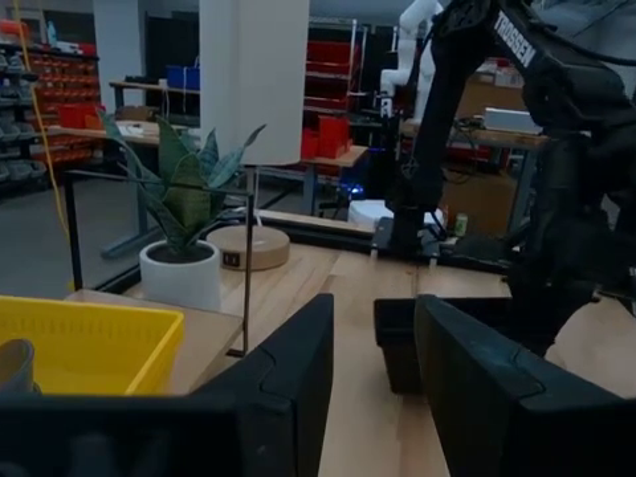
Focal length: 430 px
### In this picture, how far from the camera is the yellow basket at [49, 347]?
Options: 0.117 m | 0.068 m | 0.349 m | 0.202 m
0.349 m

### In this picture, how far from the camera is the black basket at [400, 355]?
Options: 0.415 m | 0.269 m | 0.986 m | 0.640 m
0.415 m

### In this picture, how far from the camera is the spot at [494, 211]?
Options: 2.739 m | 1.366 m
2.739 m

### In this picture, how far from the camera is the spot at [297, 117]?
Options: 0.680 m | 1.431 m
0.680 m

